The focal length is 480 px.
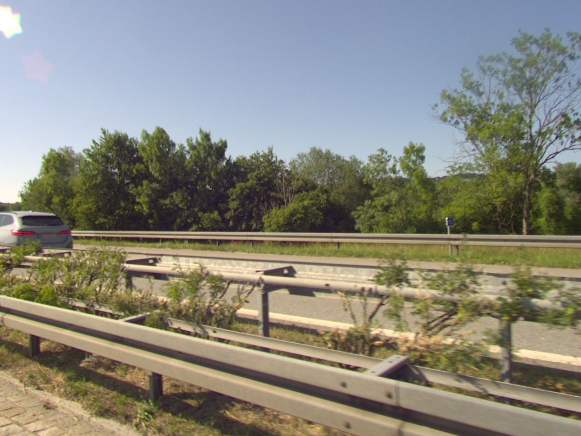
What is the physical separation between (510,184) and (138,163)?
38.3 metres

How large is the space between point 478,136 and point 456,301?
121 feet

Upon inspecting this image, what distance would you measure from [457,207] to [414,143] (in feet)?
22.3

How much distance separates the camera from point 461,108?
34.9m

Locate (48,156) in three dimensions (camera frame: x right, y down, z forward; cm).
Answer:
(-2943, -732, 5579)

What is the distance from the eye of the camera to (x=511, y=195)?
35.6m

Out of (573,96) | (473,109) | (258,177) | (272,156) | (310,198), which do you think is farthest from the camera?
(272,156)

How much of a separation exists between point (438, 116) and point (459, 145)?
9.15ft

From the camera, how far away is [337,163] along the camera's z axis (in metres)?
60.5

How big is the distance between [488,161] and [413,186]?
657 centimetres

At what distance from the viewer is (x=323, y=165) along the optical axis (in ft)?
186

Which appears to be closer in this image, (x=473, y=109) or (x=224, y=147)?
(x=473, y=109)

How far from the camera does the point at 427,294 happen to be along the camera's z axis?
11.1 feet

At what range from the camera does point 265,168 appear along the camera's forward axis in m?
51.6

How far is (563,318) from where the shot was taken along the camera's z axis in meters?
2.95

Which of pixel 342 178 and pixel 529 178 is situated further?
pixel 342 178

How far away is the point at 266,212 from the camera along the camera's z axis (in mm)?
49434

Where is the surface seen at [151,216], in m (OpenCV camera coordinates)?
(-15.24, -0.17, 51.60)

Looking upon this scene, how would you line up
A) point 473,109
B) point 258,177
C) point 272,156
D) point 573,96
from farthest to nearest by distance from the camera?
point 272,156, point 258,177, point 473,109, point 573,96

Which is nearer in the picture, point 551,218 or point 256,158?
point 551,218

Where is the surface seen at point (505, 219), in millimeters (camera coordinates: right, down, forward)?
(16274, 130, 39301)

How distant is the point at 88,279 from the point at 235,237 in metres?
10.5

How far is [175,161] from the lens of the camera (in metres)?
55.0
